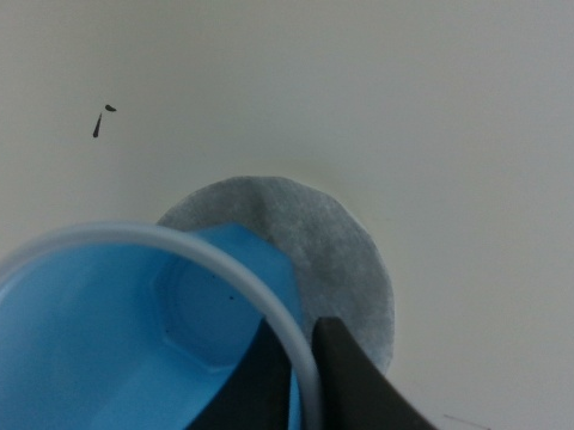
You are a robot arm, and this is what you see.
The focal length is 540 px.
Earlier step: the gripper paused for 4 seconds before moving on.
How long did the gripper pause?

The gripper paused for 4 seconds.

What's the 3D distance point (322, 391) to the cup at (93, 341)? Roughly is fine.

Roughly 70 millimetres

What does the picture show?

A blue cup-like object with a pale rim is seen close up over a round grey patch on a pale surface.

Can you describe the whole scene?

A blue, cup-like object with a pale rim fills the lower left, with a dark shape along the bottom edge. Behind it are a smaller-looking blue shape and a round grey patch on a plain, pale surface. Two small dark marks are visible on the surface at the upper left.

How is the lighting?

Dim and uneven

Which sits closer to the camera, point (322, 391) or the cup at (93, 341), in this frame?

Point (322, 391)

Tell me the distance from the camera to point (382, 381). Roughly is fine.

Roughly 89 millimetres

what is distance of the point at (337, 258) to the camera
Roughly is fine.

Roughly 150 millimetres

